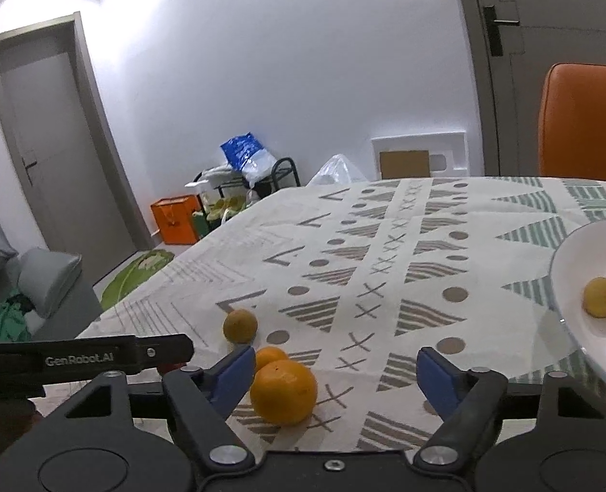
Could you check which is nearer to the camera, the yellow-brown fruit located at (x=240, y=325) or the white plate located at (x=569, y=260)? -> the white plate
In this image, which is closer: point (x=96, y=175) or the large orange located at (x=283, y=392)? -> the large orange located at (x=283, y=392)
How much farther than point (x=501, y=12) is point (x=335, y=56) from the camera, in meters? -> 0.5 m
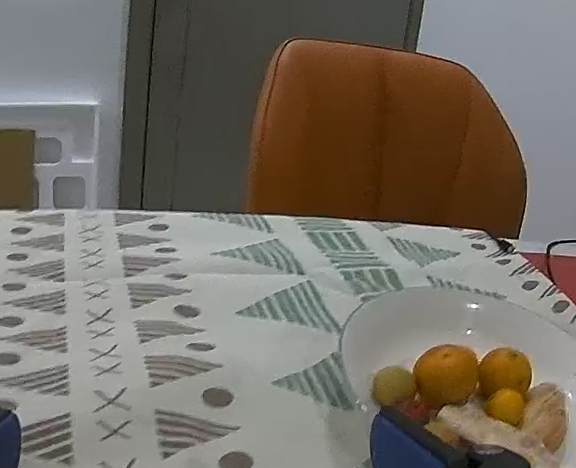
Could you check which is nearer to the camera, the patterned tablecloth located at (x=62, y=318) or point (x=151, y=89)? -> the patterned tablecloth located at (x=62, y=318)
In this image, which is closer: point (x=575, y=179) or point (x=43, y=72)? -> point (x=575, y=179)
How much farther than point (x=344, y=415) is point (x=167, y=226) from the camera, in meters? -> 0.2 m
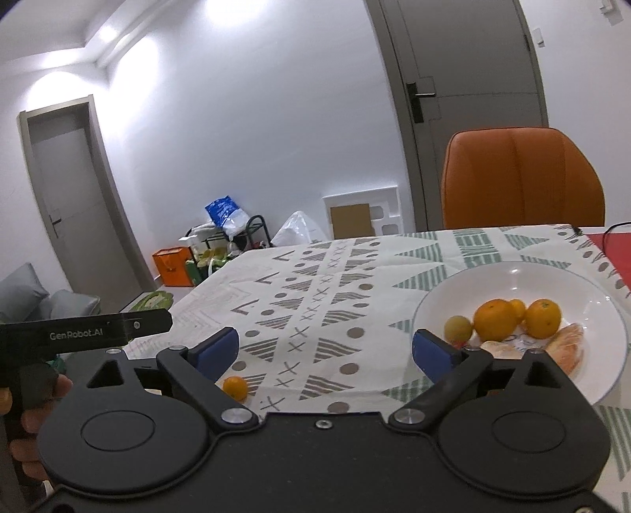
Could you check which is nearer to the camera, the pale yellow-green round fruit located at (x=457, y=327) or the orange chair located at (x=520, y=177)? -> the pale yellow-green round fruit
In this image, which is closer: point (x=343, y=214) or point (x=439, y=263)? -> point (x=439, y=263)
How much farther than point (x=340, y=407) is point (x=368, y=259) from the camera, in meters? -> 0.2 m
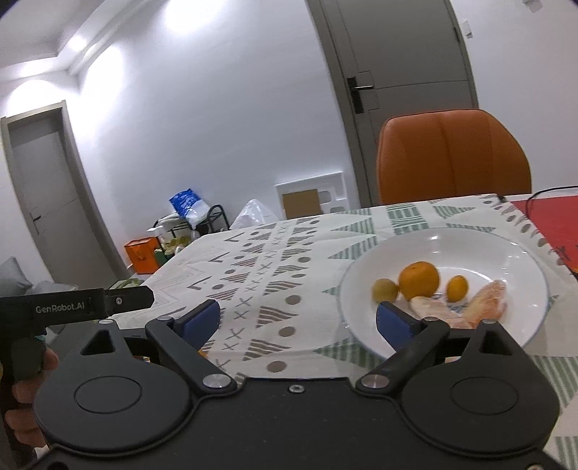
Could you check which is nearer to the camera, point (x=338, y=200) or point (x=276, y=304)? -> point (x=276, y=304)
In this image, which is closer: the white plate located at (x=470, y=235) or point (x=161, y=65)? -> the white plate located at (x=470, y=235)
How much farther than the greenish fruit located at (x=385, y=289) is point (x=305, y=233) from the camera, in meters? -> 0.2 m
